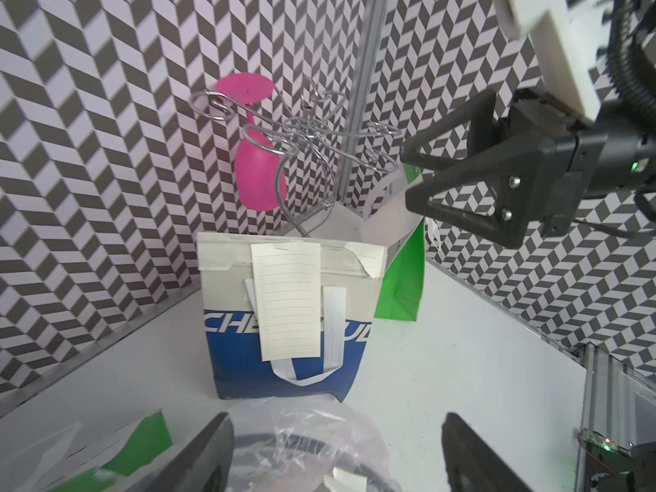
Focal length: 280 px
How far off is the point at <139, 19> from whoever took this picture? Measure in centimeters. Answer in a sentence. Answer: The point at <139, 19> lies at roughly 31.0 centimeters from the camera.
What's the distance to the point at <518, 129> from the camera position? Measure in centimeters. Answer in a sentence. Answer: Seen from the camera, the point at <518, 129> lies at a depth of 19.0 centimeters.
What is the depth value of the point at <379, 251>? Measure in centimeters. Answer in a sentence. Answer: In camera coordinates, the point at <379, 251> has a depth of 28.7 centimeters.
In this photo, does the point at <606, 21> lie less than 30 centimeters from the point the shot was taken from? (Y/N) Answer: Y.
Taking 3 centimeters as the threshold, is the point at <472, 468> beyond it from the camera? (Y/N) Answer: Y.
